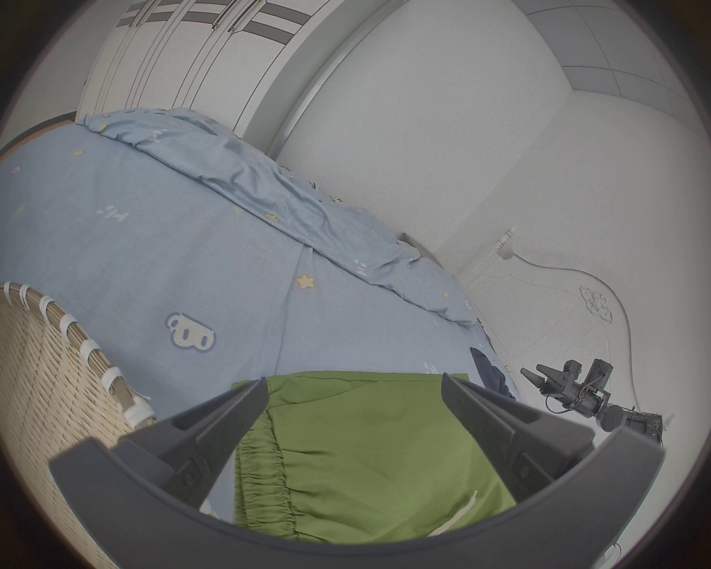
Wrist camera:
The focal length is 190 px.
Question: What is the depth separation between the surface at (270, 278) and the surface at (493, 202), the farther of the two?
A) 103.6 centimeters
B) 175.9 centimeters
Answer: A) 103.6 centimeters

Question: Is the surface at (346, 279) nearer than 20 centimeters to the camera or not?
A) Yes
B) No
Answer: B) No

Question: Quick one: depth of the surface at (389, 246)?
A) 58.8 centimeters
B) 118.7 centimeters
Answer: A) 58.8 centimeters

Question: Does the surface at (474, 365) appear deeper in the image than the surface at (198, 180)?
A) No
B) Yes
Answer: B) Yes

